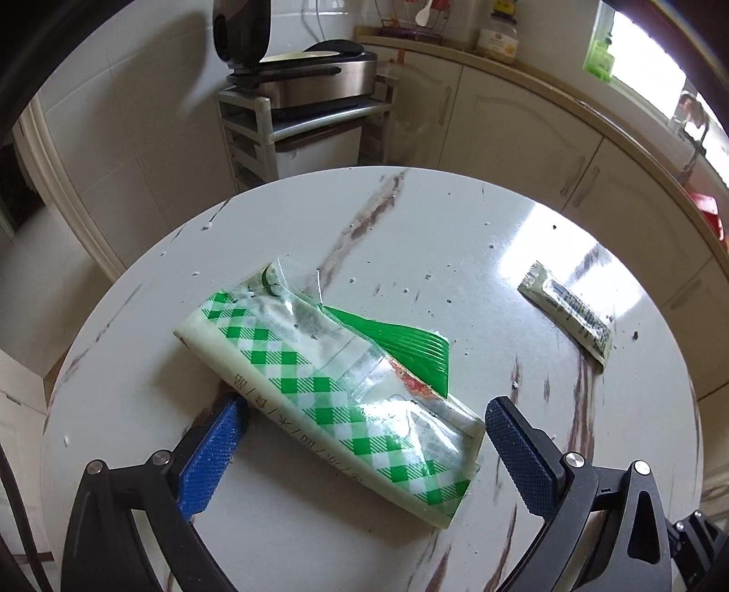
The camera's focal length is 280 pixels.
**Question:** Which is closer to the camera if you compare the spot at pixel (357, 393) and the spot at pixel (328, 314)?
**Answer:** The spot at pixel (357, 393).

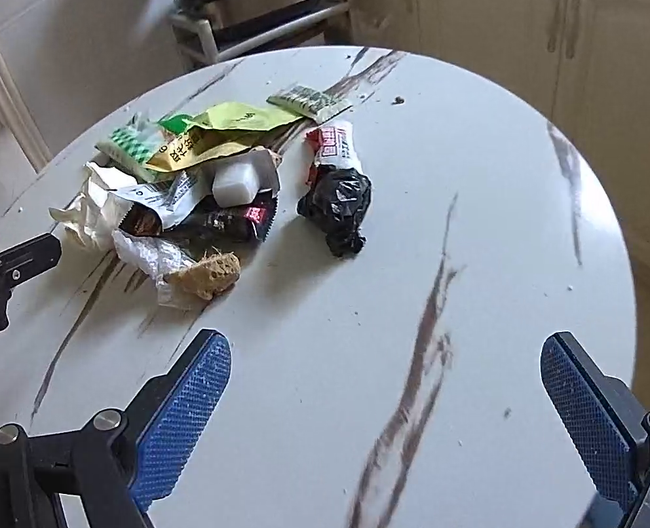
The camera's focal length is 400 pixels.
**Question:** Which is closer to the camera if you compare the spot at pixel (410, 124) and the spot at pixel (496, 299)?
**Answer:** The spot at pixel (496, 299).

